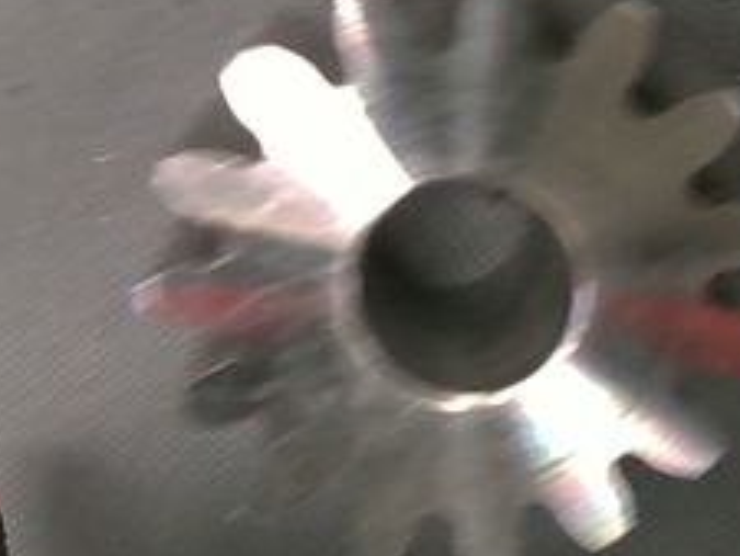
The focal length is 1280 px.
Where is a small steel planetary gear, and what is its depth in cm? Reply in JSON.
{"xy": [452, 287], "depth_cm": 10.7}
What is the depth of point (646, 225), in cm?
8.2
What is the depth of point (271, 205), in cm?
8.4
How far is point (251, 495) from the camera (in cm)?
11.4
